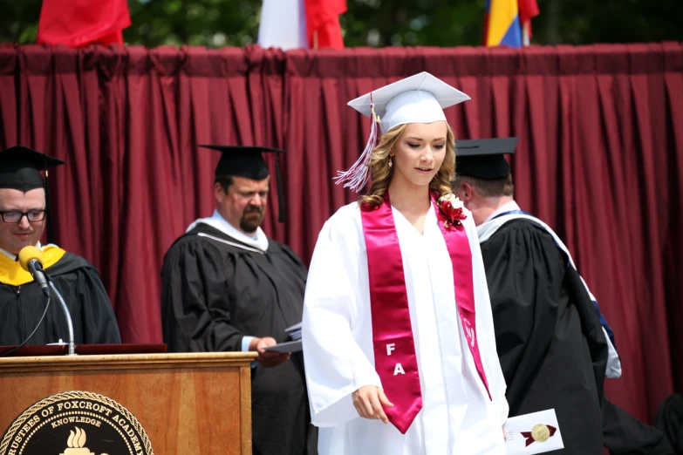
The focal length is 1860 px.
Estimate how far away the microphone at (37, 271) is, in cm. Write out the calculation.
Edges: (32, 245), (46, 296)
Physical span across the view ≈ 22.6 cm
Span in the image = √((46 - 32)² + (296 - 245)²) = 53 px
Depth = focal length · physical span / span in the image = 1860 · 22.6 / 53 = 793.1 cm
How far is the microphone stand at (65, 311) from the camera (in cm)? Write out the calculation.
Edges: (52, 281), (73, 355)
Physical span across the view ≈ 31.2 cm
Span in the image = √((73 - 52)² + (355 - 281)²) = 77 px
Depth = focal length · physical span / span in the image = 1860 · 31.2 / 77 = 753.7 cm
